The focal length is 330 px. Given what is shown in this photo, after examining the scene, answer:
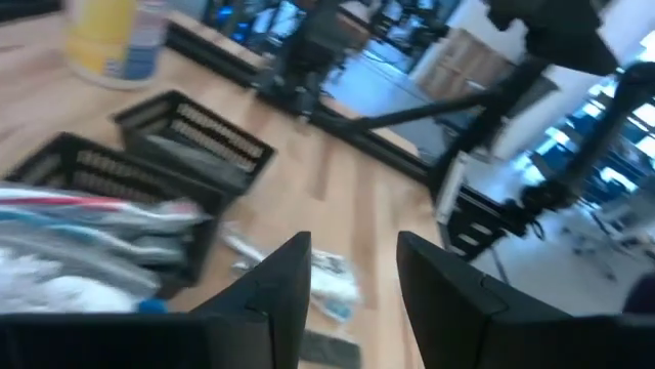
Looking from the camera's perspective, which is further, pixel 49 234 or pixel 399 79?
pixel 399 79

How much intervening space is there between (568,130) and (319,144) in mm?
4395

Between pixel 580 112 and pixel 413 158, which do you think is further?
pixel 580 112

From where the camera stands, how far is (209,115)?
43.0 cm

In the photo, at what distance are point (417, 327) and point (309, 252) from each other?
0.117 feet

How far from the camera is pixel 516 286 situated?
7.698ft

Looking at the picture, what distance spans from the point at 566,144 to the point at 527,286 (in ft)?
7.58

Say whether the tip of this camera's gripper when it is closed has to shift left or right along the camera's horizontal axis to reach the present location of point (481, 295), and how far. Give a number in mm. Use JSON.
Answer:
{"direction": "right", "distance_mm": 19}

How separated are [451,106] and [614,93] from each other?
0.33 metres

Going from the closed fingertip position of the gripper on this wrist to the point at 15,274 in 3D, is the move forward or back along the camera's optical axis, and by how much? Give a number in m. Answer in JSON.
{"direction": "forward", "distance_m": 0.087}

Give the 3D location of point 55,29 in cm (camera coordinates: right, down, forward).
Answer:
(-40.2, -23.2, 48.1)

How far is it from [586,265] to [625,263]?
1.400 feet

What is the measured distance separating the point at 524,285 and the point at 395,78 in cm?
309.2

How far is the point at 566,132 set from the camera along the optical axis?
3910mm

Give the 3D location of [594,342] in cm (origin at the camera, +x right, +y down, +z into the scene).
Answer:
(3.0, 1.8, 3.8)

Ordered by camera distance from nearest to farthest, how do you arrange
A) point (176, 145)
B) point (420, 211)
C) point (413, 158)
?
point (176, 145)
point (420, 211)
point (413, 158)

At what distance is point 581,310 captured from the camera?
2.58 meters

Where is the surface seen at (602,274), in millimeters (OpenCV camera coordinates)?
(2782, 881, 3344)

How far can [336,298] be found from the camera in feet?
1.16

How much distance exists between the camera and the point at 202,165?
401mm

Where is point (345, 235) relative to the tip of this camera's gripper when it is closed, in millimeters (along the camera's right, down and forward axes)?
(12, 49, 367)

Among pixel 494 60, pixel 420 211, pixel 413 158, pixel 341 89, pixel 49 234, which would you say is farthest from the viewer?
pixel 494 60

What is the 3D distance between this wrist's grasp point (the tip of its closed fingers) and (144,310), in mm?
186

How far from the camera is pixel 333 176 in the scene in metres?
0.57

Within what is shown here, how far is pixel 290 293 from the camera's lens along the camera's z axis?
69mm

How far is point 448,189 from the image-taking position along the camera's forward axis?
66.0 centimetres

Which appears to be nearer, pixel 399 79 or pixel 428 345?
pixel 428 345
